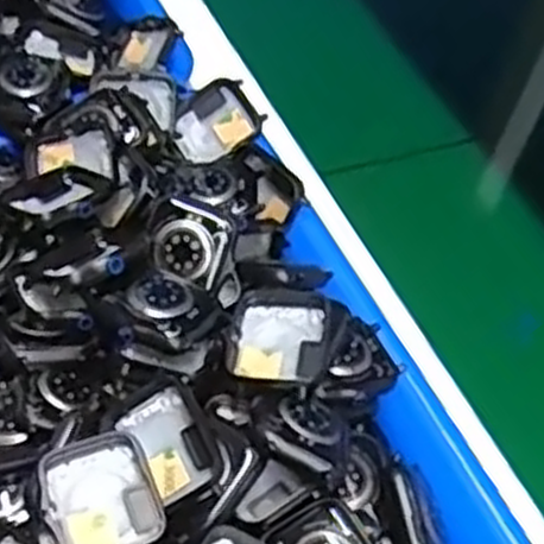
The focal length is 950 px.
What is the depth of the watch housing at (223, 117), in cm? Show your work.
Edge pixels: (176, 146), (248, 99)
Actual size ≈ 4.2 cm
Apparent size = √((248 − 176)² + (146 − 99)²) = 86 px
Distance from the camera = focal length × actual size ÷ apparent size = 950 × 4.2 ÷ 86 = 46.4 cm
